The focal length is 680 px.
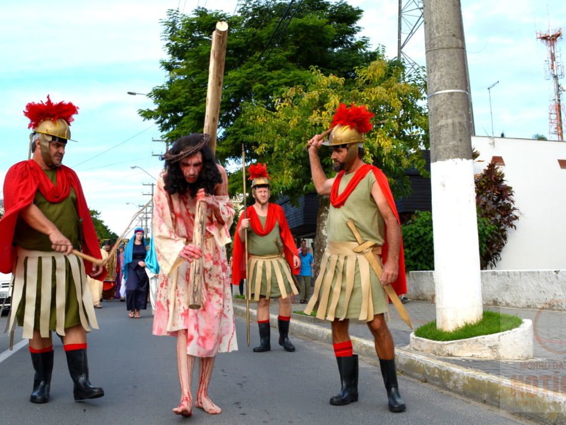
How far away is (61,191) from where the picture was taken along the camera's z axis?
5.06 m

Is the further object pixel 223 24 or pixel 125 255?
pixel 125 255

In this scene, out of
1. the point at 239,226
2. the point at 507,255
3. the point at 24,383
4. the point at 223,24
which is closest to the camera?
the point at 223,24

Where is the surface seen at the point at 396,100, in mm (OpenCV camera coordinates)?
(2430, -2395, 14710)

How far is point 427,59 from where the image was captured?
284 inches

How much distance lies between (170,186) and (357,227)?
1.39 meters

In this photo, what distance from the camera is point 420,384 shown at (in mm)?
6088

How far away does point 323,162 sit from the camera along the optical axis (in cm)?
1544

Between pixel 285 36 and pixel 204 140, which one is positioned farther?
pixel 285 36

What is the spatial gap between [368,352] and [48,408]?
13.0 feet

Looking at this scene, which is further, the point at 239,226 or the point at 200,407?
the point at 239,226

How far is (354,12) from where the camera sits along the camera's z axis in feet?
87.9

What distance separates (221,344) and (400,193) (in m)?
12.8

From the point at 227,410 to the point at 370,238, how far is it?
162 cm

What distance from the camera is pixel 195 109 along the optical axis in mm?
22418

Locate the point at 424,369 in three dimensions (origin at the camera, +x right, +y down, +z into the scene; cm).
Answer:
(128, 142, 624)

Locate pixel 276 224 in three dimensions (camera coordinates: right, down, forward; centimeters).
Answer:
(-9, 15, 841)

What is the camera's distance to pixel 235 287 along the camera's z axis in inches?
1317

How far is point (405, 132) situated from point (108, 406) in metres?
11.8

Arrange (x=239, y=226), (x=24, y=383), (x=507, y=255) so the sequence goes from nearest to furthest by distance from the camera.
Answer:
(x=24, y=383) → (x=239, y=226) → (x=507, y=255)

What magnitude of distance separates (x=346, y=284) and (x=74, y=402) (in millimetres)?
2277

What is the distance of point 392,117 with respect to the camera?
1499 cm

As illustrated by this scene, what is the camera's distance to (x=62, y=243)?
15.8ft
